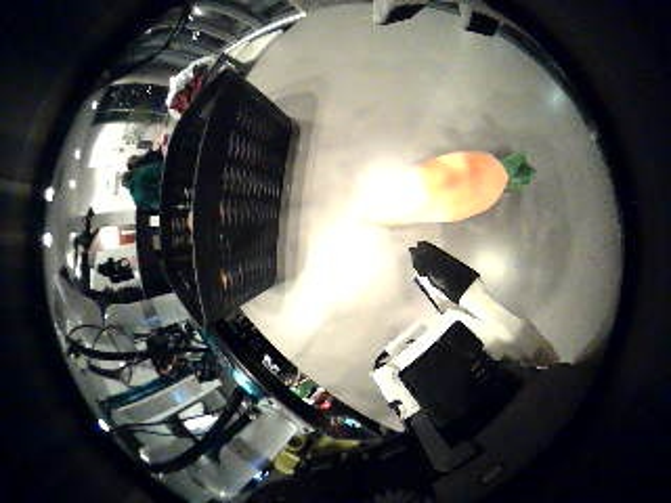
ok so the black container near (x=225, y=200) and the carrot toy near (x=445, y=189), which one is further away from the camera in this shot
the black container
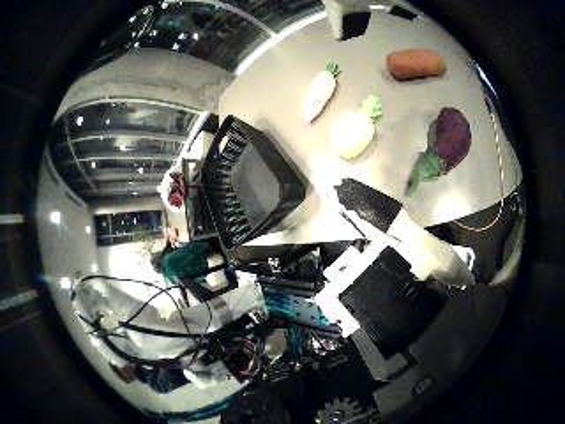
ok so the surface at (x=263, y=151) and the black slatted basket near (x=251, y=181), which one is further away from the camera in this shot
the black slatted basket near (x=251, y=181)
